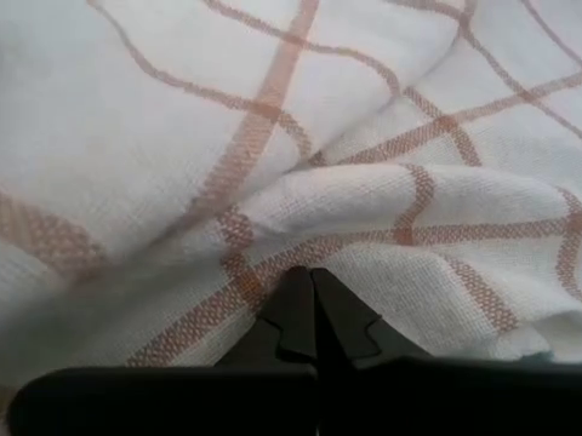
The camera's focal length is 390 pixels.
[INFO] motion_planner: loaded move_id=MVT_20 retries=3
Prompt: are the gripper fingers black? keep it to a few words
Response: yes, they're black

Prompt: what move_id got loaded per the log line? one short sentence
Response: The loaded move_id is MVT_20.

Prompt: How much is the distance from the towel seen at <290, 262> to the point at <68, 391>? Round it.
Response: Roughly 3 inches.

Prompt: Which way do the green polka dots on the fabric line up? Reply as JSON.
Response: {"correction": "no green polka dots, the fabric is white with reddish-brown crossing lines"}

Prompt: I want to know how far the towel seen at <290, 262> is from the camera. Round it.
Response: Approximately 4 inches.

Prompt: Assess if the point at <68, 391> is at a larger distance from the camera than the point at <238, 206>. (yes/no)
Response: no

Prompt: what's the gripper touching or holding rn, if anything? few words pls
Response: looks like the checked fabric

